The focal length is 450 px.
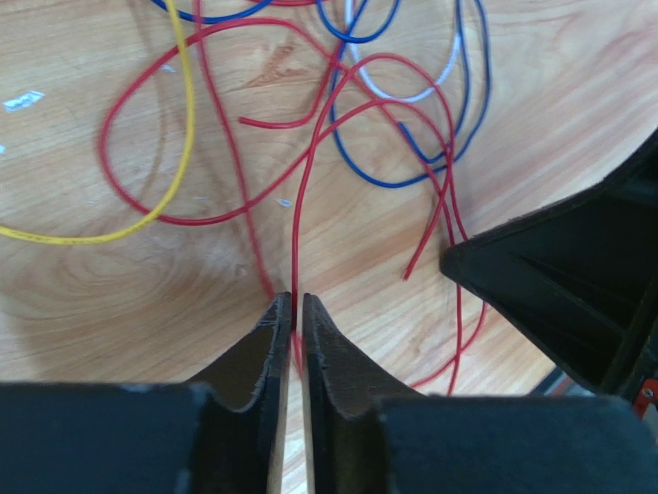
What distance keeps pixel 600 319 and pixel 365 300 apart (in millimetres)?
78

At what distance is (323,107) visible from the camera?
0.514 ft

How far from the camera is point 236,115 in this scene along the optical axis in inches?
5.44

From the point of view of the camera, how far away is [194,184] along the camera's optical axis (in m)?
0.133

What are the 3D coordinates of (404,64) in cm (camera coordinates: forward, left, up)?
(17.7, -2.9, 7.1)

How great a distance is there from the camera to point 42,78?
106 mm

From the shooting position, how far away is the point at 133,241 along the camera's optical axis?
12.4cm

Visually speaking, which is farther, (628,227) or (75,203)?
(628,227)

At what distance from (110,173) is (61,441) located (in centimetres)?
10.4

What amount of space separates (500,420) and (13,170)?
0.120 meters

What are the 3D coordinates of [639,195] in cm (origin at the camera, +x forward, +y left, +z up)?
(12.7, -8.5, 1.4)

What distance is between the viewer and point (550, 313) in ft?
0.535

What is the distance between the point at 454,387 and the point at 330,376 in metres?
0.159

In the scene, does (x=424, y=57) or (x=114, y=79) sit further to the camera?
(x=424, y=57)

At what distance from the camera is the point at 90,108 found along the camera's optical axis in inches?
4.47

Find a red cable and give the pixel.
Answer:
(297,227)

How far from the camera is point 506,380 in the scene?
246 millimetres

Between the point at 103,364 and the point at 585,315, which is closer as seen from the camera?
the point at 103,364
